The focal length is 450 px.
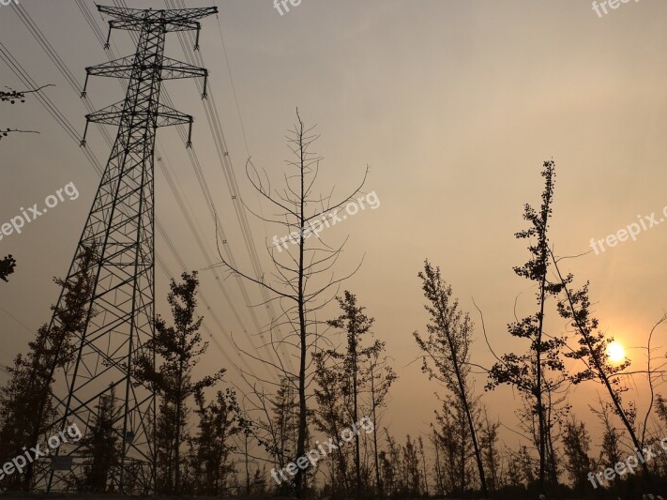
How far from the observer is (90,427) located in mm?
14266

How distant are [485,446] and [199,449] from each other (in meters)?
21.3

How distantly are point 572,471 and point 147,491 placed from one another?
22.3 meters

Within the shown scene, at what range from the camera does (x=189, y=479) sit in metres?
31.8

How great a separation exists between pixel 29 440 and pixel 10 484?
108 inches

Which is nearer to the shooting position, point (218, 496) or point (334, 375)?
point (218, 496)

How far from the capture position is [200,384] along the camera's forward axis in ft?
64.6

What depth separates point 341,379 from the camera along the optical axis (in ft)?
81.0

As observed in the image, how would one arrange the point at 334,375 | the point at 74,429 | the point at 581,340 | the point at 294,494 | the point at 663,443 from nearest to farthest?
the point at 294,494, the point at 663,443, the point at 581,340, the point at 74,429, the point at 334,375

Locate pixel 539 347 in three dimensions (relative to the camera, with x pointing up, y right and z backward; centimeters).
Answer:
(-312, 659, -1411)

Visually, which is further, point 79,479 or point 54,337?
point 54,337

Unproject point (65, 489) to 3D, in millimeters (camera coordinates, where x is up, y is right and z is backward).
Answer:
(-8271, -9244, -15838)

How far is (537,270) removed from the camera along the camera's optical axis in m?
14.6

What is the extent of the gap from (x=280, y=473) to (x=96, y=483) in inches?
495

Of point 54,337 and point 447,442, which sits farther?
point 447,442

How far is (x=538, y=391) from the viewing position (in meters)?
13.4

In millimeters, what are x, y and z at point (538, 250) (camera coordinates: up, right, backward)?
(-8, 6843, -14787)

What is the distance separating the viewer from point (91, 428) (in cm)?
1442

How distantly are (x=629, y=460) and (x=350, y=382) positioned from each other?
13.6 metres

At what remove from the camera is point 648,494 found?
381 inches

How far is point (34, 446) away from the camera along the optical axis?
19.3 m

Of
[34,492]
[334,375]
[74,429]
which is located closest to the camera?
[34,492]

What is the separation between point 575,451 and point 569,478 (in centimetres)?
516
